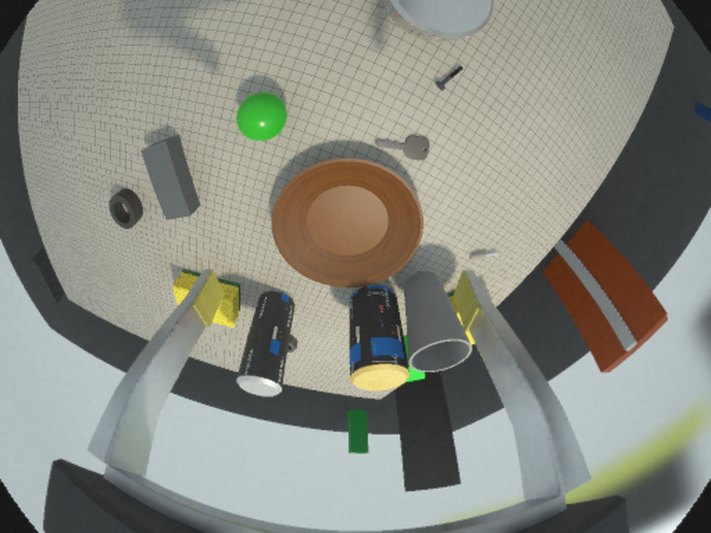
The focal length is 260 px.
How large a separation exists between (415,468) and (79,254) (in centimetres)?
188.1

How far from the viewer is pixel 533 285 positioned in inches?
63.44

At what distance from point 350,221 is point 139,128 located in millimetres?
264

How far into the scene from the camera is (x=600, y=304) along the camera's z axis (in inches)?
37.44

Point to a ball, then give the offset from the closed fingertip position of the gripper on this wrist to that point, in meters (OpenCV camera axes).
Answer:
(261, 117), offset (-0.061, -0.118, 0.062)

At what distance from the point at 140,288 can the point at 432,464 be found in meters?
1.639

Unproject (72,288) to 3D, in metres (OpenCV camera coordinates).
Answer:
(-0.662, 0.050, 0.337)

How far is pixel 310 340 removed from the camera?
420 millimetres

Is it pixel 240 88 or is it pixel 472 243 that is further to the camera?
pixel 472 243

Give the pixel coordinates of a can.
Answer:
(377, 339)

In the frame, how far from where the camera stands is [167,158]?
0.187 m

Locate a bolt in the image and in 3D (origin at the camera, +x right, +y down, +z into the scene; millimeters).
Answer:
(450,77), at (81, -162, 168)

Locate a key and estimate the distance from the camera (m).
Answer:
[408, 147], 0.217 m

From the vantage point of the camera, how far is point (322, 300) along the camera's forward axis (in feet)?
1.158

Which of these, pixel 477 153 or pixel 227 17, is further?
pixel 477 153

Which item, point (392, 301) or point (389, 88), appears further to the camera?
point (392, 301)

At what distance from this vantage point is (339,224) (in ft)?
0.884

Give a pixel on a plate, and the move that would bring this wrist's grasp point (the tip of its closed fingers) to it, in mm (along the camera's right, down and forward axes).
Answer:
[347,222], offset (1, -53, 170)

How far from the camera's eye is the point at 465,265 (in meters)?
0.317

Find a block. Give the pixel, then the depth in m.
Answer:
(171, 178), 0.200 m

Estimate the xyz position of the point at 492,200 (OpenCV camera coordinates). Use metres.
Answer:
(0.153, -0.074, 0.255)

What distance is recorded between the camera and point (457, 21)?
0.116 meters

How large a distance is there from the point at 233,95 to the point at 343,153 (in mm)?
119
